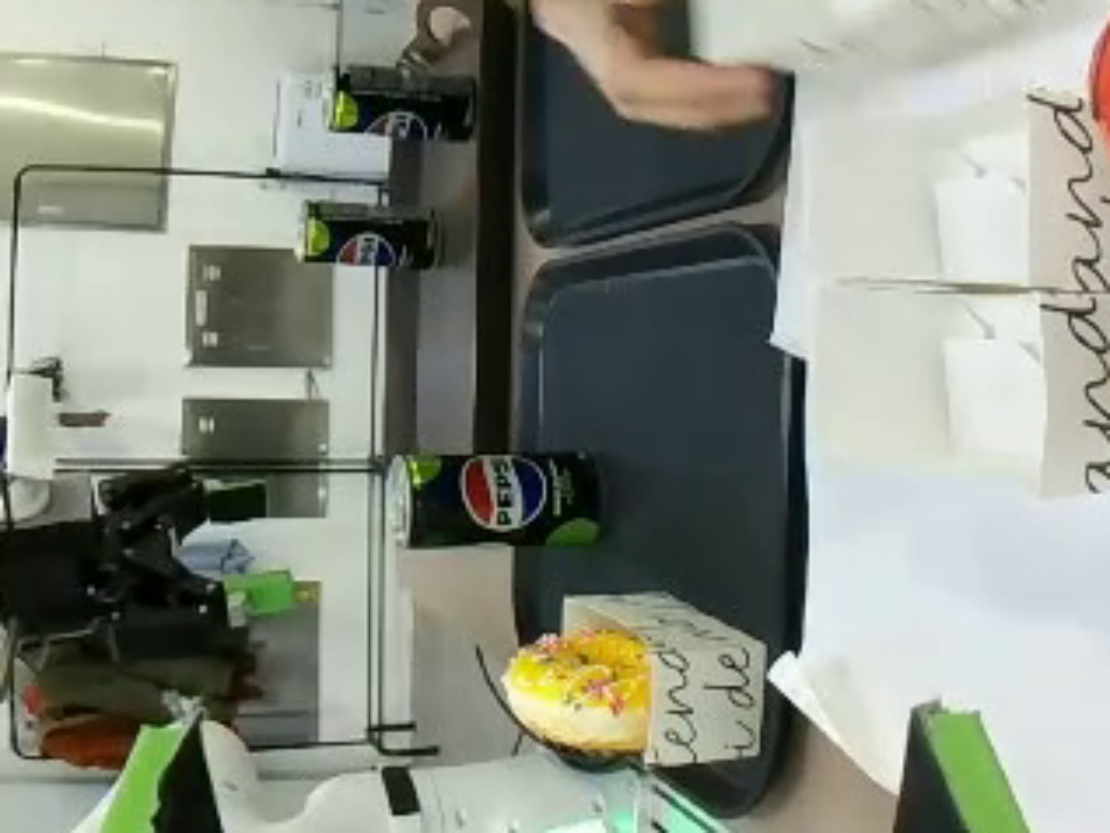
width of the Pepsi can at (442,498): 5 cm
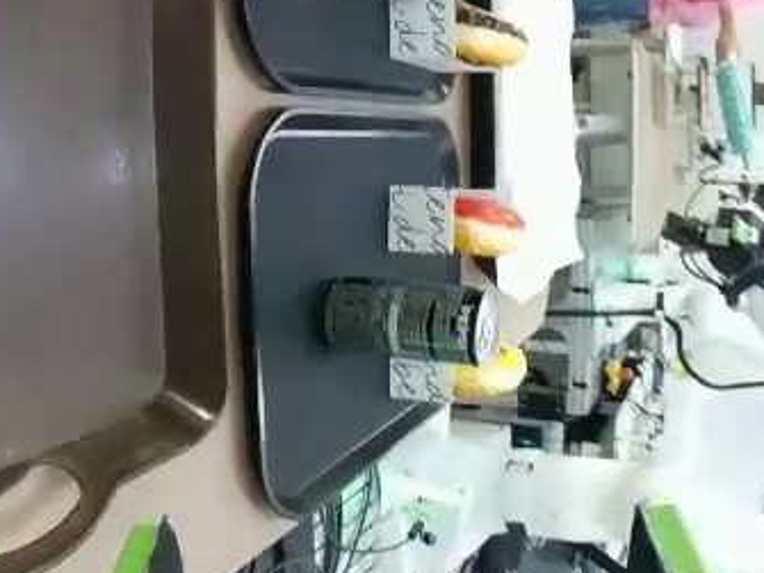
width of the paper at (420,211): 5 cm
